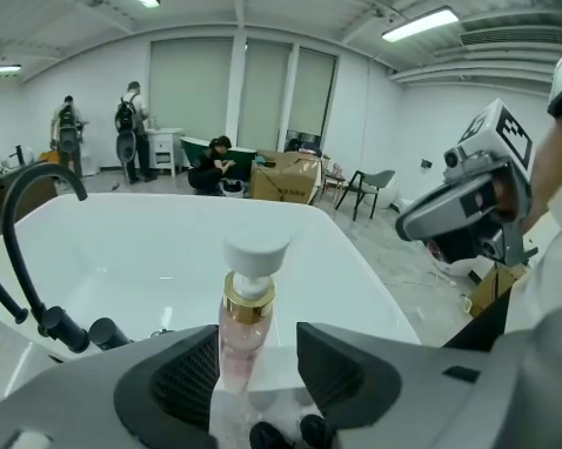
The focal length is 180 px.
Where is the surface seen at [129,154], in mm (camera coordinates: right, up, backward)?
(-2124, 1072, -1949)

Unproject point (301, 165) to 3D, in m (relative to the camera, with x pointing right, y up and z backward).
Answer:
(0.254, 0.714, -2.116)

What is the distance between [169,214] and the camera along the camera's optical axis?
2.337 feet

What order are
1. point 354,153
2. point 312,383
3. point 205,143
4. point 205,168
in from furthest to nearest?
point 354,153 → point 205,143 → point 205,168 → point 312,383

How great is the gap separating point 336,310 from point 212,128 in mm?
3475

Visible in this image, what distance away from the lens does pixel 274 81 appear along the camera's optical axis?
2.849m

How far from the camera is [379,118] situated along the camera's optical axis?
10.582 ft

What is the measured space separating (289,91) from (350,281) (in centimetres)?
351.1

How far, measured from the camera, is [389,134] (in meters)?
3.388

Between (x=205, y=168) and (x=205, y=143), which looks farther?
(x=205, y=143)

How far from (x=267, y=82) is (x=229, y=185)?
220.0cm

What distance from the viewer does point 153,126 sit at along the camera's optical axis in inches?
99.95

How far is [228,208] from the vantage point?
2.538 ft

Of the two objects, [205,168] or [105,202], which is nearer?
[105,202]

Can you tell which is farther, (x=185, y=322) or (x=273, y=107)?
(x=273, y=107)

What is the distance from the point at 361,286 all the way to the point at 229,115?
11.285 feet

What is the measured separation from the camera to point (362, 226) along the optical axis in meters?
2.422

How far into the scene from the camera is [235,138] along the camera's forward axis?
122.59 inches

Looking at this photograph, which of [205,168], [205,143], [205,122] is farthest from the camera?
[205,122]

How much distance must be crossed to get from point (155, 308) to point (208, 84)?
355.2 centimetres

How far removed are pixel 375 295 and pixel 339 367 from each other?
47.0 cm

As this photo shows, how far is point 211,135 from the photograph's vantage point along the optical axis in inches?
117.66

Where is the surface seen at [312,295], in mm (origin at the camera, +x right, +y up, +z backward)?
(125, -272, -655)
